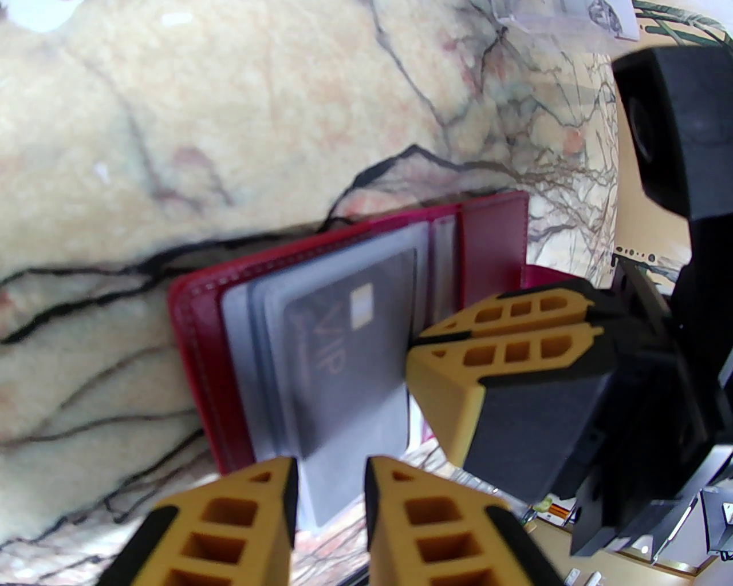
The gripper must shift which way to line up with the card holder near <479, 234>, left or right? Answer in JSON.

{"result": "right"}

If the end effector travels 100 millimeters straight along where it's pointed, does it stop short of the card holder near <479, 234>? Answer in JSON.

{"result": false}

